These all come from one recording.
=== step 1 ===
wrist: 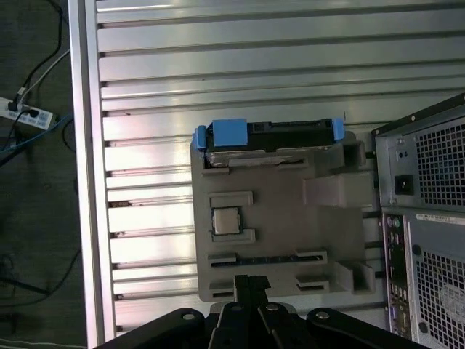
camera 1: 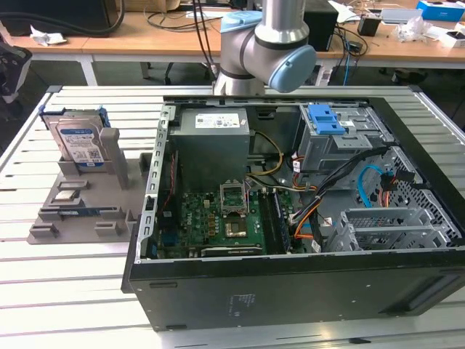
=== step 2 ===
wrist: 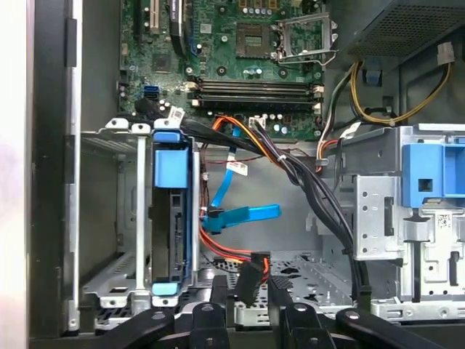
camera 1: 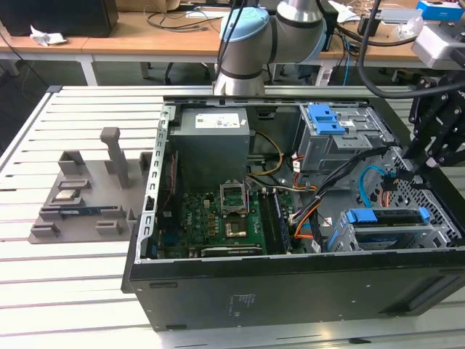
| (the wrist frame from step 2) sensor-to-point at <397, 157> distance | 21.2 cm |
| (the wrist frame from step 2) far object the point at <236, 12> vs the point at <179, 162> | The point at <236, 12> |
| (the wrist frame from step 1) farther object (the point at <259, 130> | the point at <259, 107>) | The point at <259, 107> |
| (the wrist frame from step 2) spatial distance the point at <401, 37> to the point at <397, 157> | 15.4 cm |
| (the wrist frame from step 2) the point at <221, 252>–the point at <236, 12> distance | 28.3 cm |
